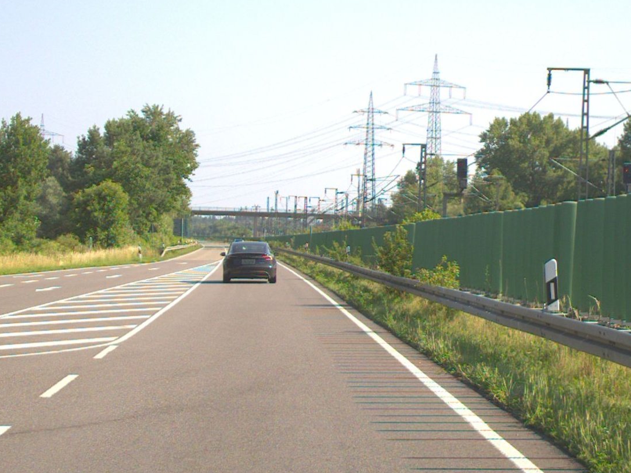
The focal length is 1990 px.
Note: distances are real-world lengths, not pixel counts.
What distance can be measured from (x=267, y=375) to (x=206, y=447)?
716cm

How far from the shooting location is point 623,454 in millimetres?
13211

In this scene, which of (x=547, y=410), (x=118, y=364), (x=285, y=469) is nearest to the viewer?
(x=285, y=469)

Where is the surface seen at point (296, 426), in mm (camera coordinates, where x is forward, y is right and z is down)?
(16031, -148, 1526)

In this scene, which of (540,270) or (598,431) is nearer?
(598,431)

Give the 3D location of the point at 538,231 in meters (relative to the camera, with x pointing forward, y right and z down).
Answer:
(26.24, 2.94, -0.06)

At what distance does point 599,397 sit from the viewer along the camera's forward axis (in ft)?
56.7

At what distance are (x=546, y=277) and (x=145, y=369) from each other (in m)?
5.79

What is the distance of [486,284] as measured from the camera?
32.4 m

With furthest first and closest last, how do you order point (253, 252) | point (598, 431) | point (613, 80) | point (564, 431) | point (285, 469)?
point (613, 80) → point (253, 252) → point (564, 431) → point (598, 431) → point (285, 469)

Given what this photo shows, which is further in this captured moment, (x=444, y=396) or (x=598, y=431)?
(x=444, y=396)

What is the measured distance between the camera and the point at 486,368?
21835mm

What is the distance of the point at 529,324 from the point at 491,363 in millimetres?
2390

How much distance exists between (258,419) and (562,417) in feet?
8.48

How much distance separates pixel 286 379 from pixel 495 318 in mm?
9874

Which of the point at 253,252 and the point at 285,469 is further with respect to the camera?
the point at 253,252

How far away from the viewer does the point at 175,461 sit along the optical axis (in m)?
13.7

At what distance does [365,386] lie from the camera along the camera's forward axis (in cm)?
2036

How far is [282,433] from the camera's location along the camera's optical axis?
15484 millimetres

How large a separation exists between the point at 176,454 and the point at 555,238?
11.6 metres

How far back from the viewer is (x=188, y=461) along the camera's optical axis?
13.5 m

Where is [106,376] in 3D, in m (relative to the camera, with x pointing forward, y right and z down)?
(21.46, -2.26, 1.51)

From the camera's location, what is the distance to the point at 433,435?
1549cm
